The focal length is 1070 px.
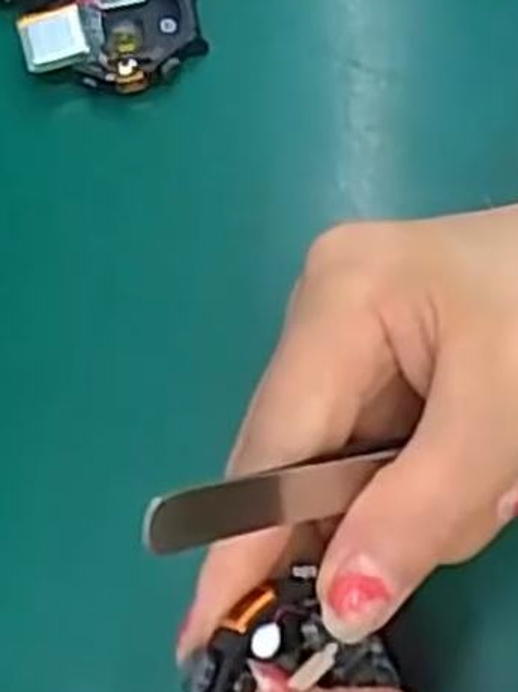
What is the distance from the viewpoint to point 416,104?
356mm

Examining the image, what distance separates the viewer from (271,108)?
35.5 cm

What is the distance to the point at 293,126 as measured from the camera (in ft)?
1.160

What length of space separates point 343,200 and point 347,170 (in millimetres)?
11

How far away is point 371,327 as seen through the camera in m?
0.208

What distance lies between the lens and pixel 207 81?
1.185 feet

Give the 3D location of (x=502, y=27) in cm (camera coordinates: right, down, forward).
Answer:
(8.5, -11.1, 36.5)

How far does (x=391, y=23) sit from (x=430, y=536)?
0.734 ft

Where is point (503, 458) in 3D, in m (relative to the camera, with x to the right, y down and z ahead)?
(0.045, 0.020, 0.202)

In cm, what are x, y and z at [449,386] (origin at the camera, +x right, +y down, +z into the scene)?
(3.6, 0.7, 20.5)

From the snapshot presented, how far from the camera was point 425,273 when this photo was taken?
0.213 metres

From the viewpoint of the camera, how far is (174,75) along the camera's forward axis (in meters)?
0.361

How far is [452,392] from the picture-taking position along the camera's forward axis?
205 mm

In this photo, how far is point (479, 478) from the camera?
0.658ft

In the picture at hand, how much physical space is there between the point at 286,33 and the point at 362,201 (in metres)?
0.073
